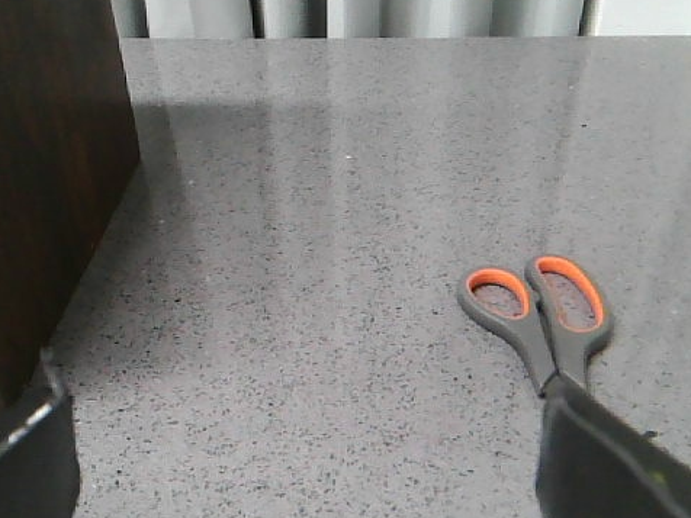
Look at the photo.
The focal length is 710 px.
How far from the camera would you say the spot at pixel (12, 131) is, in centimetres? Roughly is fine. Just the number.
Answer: 33
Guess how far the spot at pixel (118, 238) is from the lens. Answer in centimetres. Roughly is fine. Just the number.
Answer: 45
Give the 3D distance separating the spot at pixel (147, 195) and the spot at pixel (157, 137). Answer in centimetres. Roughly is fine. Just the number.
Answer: 9
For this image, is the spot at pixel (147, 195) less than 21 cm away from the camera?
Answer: No
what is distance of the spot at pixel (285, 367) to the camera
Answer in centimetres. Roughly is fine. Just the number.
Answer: 36
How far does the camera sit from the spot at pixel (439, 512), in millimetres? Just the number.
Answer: 301
